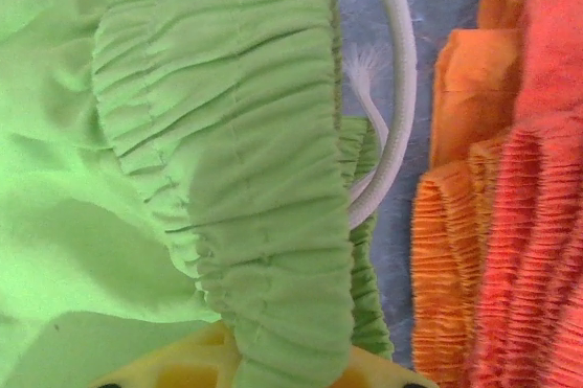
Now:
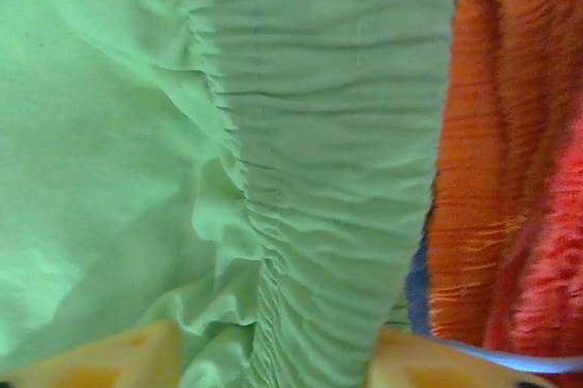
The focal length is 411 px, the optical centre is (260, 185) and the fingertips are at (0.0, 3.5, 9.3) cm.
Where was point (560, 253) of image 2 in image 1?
[493, 357]
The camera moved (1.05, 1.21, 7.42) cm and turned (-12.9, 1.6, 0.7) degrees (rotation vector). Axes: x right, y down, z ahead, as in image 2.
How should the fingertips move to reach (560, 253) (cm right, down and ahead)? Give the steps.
Same point in image 1: (493, 357)
Lens distortion: small
Without the rotation = (493, 357) rotated by (12.9, -1.6, -0.7) degrees = (465, 252)
Parallax in x = 465 - 560 = -95 px
Pixels from centre = 465 - 260 = 205 px
Depth = (focal length · move right - pixels from centre · move ahead) / parallax = (411 · 1.05 - 205 · 7.42) / (-95) = (431.55 - 1521.1) / (-95) = -1089.55 / (-95) = 11.5 cm
Right of the camera = (x - centre x) · depth / focal length = (560 - 260) · 11.5 / 411 = 8.4 cm
Down from the camera = (y - centre y) · depth / focal length = (253 - 185) · 11.5 / 411 = 1.9 cm
Offset = (right, down, depth) - fingertips = (8.4, 1.9, 11.5) - (0.0, 3.5, 9.3) = (8.4, -1.6, 2.2) cm
Would the fingertips close on that exact spot? no
